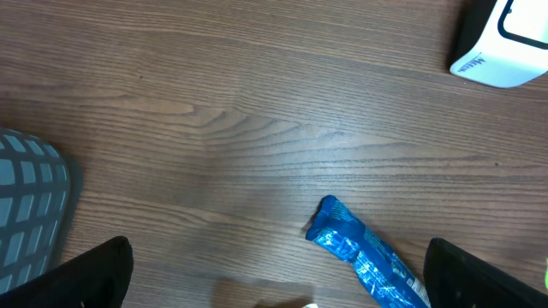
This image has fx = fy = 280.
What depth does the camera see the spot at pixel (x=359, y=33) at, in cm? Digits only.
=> 35.4
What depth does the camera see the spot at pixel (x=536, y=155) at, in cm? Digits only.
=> 35.4
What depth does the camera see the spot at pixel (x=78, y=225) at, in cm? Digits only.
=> 32.6
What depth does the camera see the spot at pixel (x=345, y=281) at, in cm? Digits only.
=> 33.6
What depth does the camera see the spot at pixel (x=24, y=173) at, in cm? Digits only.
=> 22.5
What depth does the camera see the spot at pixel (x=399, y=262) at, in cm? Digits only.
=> 32.2
